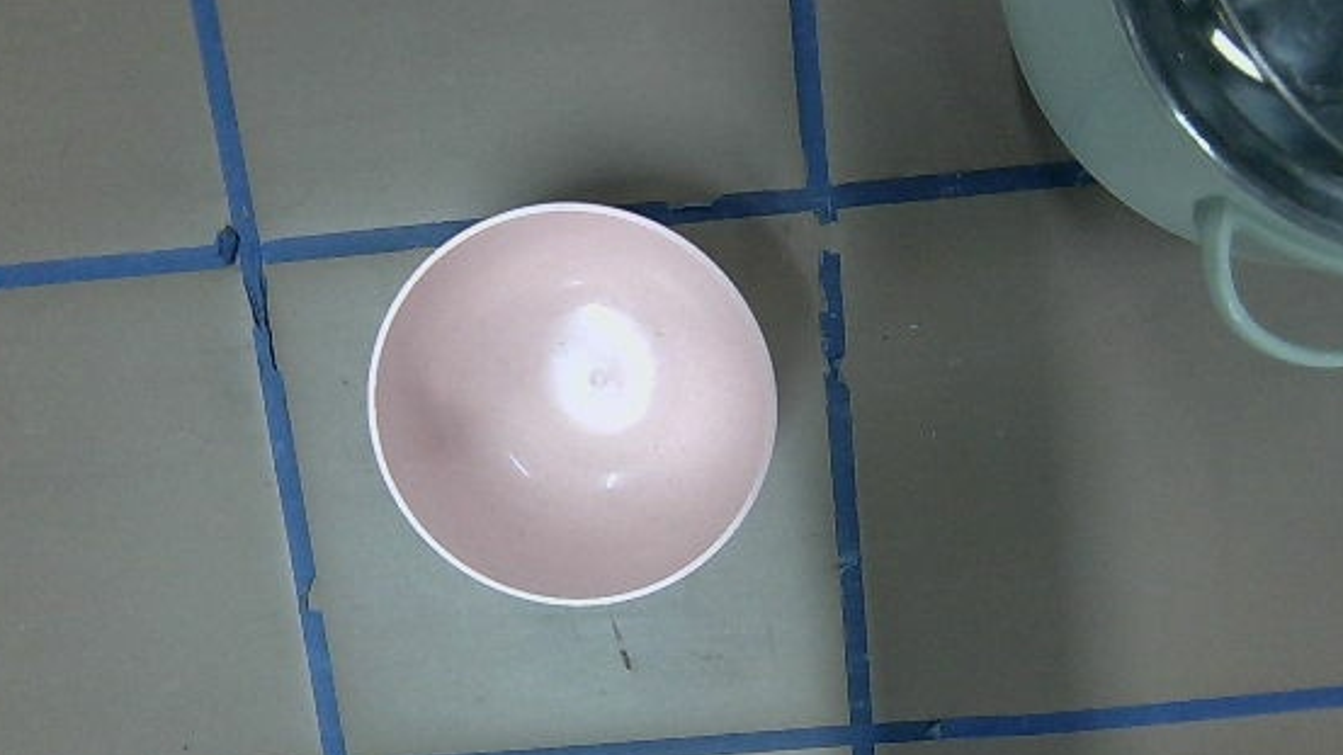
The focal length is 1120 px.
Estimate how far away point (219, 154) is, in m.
0.46
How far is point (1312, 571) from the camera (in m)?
0.48
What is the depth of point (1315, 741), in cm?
49.5
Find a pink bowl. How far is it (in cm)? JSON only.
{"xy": [571, 375], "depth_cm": 46.6}
